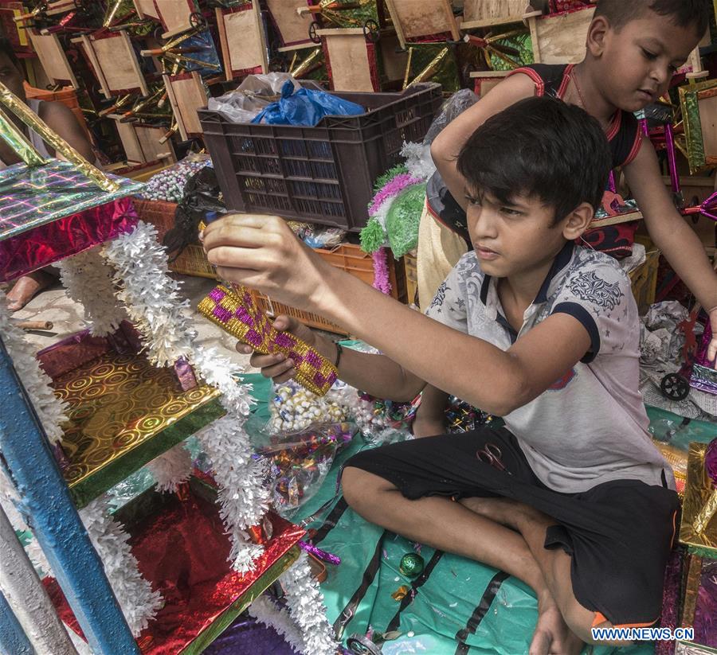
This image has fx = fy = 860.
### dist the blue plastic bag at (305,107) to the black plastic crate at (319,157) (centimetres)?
11.5 centimetres

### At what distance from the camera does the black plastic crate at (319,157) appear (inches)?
77.0 inches

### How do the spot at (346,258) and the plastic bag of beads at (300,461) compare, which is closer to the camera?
the plastic bag of beads at (300,461)

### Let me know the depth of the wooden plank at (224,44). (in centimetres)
258.1 centimetres

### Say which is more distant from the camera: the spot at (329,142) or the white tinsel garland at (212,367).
the spot at (329,142)

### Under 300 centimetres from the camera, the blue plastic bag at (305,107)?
yes

